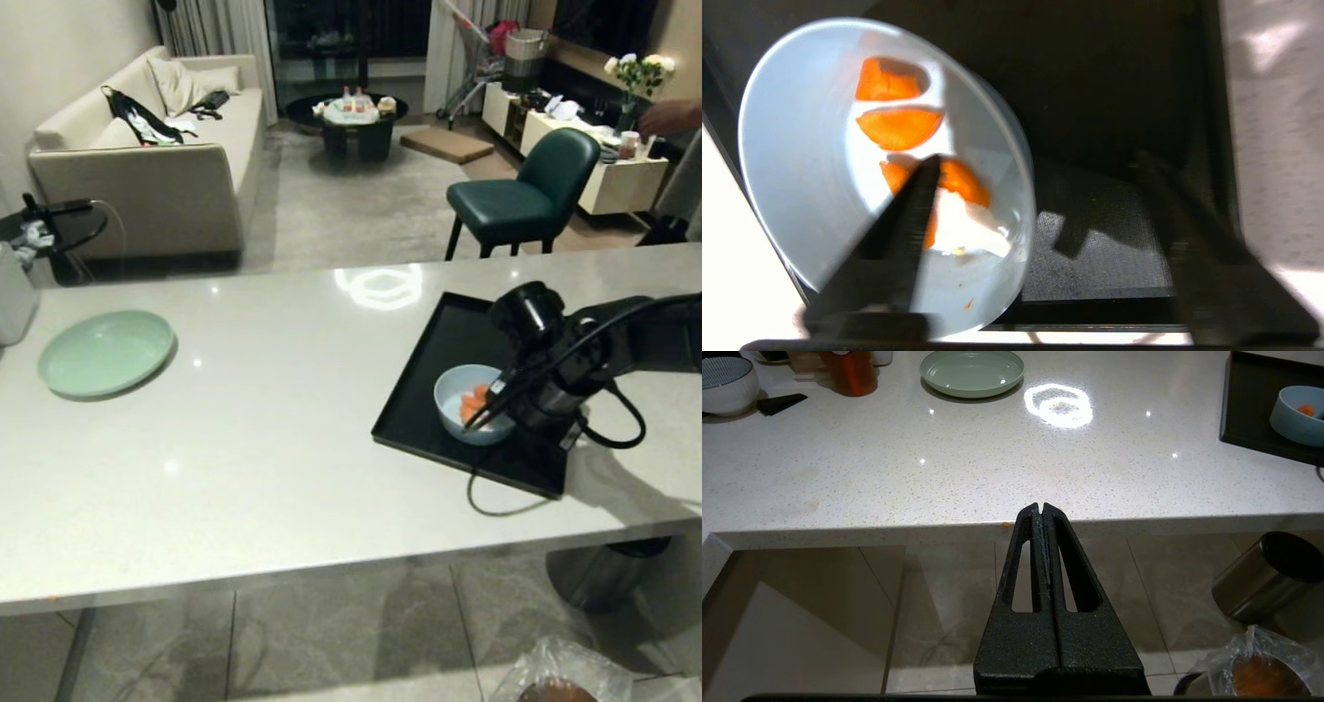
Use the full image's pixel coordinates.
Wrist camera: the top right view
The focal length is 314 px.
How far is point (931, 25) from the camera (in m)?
0.136
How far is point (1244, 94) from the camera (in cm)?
11.4
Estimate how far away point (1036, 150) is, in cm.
14.2
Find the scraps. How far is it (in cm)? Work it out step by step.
Location: (899, 127)
Endpoints: (863, 132), (939, 128)
Size in pixels = sqrt((939 - 863)^2 + (132 - 128)^2) = 76 px
Real size ≈ 3.3 cm
Depth = focal length * real size / size in pixels = 314 * 3.3 / 76 = 13.6 cm
